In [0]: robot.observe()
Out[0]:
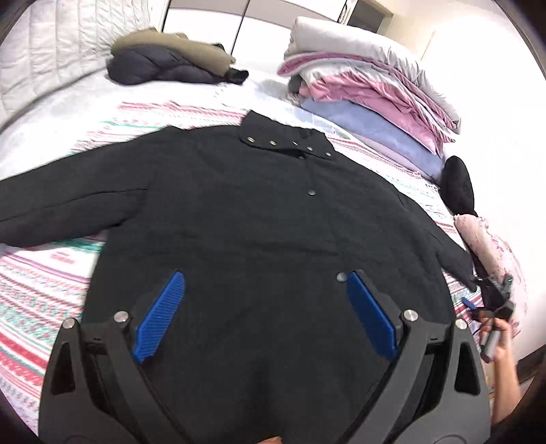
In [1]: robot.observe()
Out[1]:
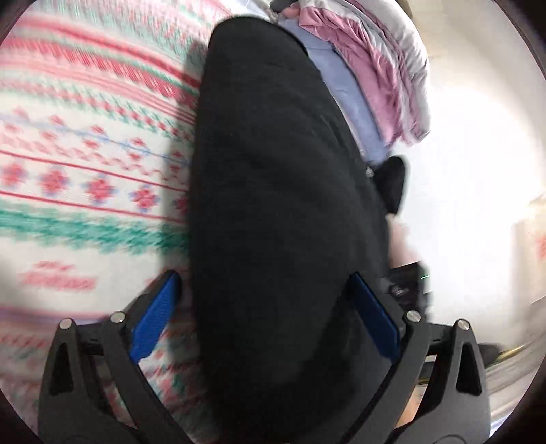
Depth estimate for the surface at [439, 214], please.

1075 mm

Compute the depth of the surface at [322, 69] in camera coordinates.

495 mm

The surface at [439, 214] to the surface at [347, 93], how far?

1126 mm

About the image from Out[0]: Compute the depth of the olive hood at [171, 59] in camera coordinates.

524 mm

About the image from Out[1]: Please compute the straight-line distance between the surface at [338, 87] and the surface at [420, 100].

361 mm

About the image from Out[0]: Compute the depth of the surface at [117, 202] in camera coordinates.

205 mm

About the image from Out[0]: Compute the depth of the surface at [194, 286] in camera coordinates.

183 mm

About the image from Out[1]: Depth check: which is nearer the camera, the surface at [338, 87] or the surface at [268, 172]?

The surface at [268, 172]

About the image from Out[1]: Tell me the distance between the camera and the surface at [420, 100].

535 mm

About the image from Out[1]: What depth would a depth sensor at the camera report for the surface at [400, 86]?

495 mm

